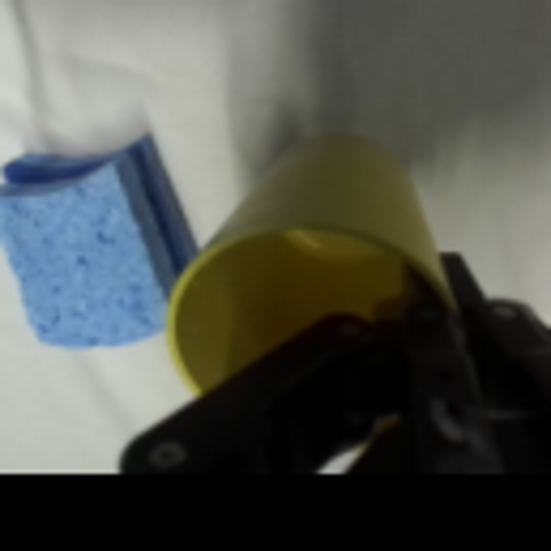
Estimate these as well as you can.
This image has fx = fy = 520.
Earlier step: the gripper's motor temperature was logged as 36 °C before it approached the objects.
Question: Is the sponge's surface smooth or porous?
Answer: Porous

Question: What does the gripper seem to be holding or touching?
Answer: A yellow cup

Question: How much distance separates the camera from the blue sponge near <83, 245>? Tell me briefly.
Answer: 207 mm.

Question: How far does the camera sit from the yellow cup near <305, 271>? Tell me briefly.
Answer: About 204 mm.

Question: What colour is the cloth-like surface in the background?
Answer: White or pale grey

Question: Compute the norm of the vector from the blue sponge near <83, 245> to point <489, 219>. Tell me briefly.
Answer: Around 168 mm, point to point.

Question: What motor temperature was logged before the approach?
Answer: The logged motor temperature was 36 °C.

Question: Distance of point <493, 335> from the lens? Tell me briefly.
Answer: Maybe 103 mm.

